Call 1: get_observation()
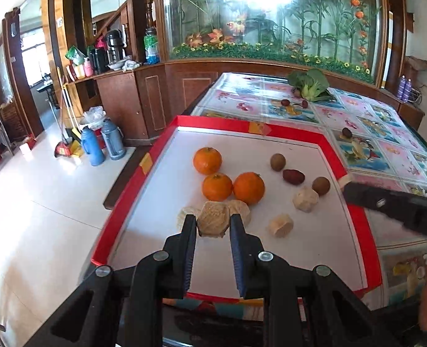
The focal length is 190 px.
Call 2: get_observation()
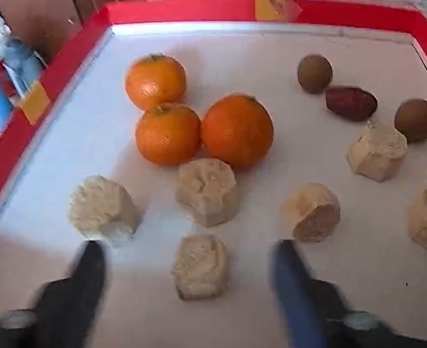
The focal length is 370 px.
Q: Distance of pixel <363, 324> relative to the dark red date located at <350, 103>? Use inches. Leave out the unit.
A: 5.7
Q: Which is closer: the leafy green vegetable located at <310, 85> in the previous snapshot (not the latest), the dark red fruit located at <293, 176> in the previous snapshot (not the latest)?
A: dark red fruit
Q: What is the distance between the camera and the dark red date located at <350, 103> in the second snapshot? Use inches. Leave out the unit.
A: 7.6
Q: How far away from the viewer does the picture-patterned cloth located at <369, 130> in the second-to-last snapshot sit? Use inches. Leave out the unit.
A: 15.0
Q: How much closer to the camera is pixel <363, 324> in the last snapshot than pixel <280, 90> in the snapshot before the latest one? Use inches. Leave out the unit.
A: 19.2
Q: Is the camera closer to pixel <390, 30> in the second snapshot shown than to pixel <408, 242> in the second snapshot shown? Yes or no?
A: no
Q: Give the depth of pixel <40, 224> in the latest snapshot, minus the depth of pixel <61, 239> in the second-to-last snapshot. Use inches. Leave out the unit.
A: -30.0
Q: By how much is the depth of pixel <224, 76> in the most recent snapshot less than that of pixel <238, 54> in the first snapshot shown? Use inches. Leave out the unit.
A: 38.9
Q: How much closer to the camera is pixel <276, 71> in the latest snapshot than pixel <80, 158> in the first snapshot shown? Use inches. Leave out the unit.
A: 53.6
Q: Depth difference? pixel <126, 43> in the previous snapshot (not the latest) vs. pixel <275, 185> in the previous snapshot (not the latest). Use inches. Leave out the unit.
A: 41.7
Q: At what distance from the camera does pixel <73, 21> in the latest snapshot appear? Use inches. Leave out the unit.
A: 55.2
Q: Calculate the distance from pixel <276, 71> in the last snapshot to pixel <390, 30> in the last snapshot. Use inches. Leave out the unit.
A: 4.4
